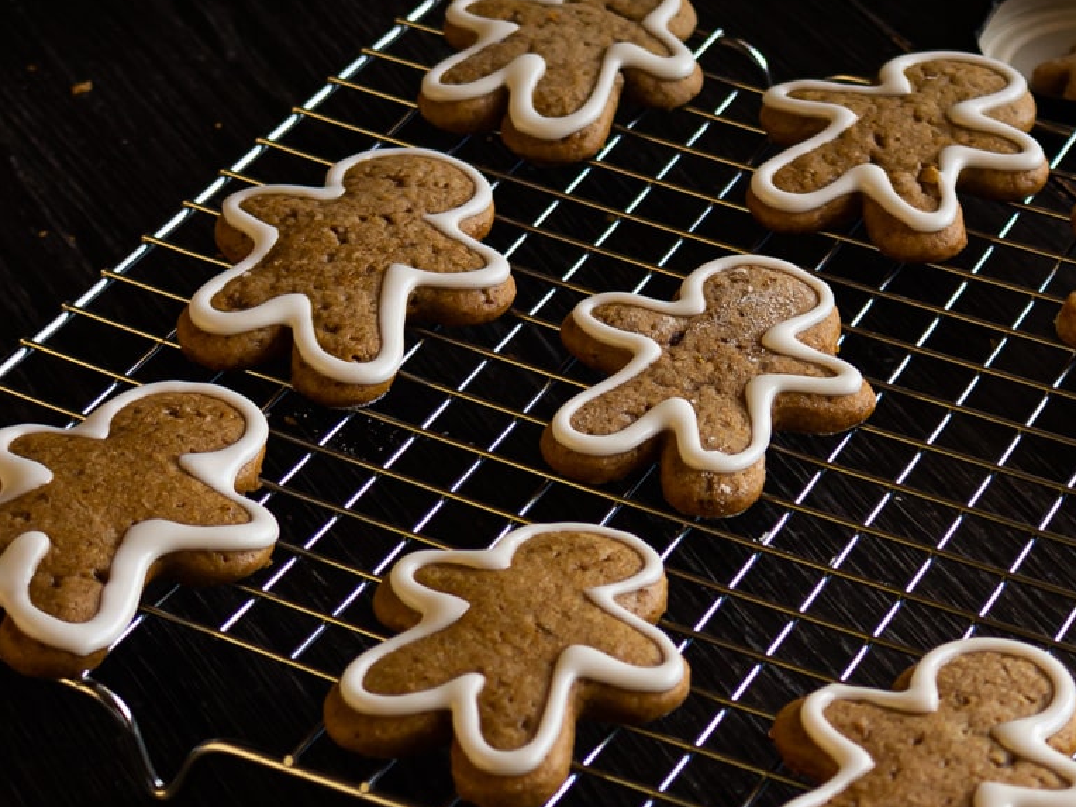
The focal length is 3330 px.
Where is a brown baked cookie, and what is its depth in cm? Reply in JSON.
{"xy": [937, 792], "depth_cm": 63.1}
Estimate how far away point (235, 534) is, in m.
0.674
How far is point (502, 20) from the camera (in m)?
0.818
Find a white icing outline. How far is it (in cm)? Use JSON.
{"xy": [985, 799], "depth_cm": 62.7}
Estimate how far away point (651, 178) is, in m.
0.796
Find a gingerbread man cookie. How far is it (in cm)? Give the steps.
Pixel: (510, 659)
Edges: (328, 731), (662, 596)
Size in pixels = √((662 - 328)² + (731 - 596)²) = 360 px
Real size ≈ 7.0 cm
Distance from the camera = focal length × real size / size in pixels = 3330 × 7.0 / 360 = 64.8 cm
